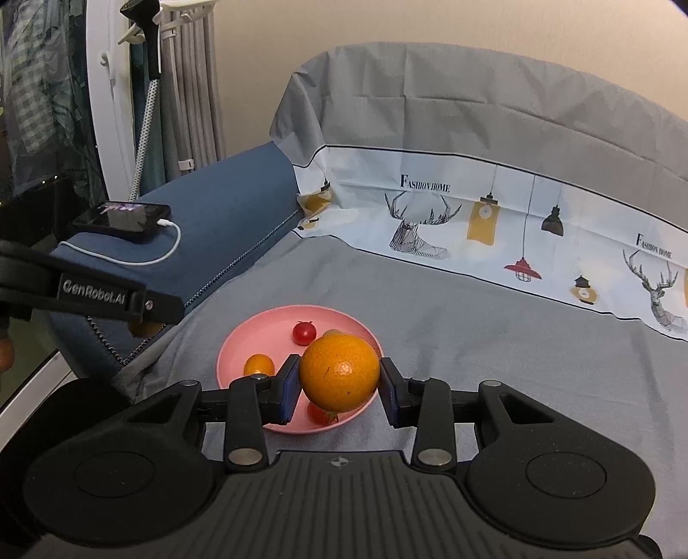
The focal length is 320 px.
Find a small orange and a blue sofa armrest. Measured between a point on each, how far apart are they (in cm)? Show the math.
Small orange: at (256, 363), depth ≈ 34.6 cm
Blue sofa armrest: at (232, 208), depth ≈ 49.5 cm
Offset across the image ≈ 23.0 cm
Depth offset = 49.5 − 34.6 = 14.9 cm
Distance = √(offset across the image² + depth offset²) = √(23.0² + 14.9²) = 27.4 cm
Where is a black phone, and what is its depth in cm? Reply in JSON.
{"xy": [127, 220], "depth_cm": 35.1}
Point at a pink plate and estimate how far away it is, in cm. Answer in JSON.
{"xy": [266, 333], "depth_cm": 41.8}
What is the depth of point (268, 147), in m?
0.69
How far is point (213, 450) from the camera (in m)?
0.28
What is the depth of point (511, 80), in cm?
50.1
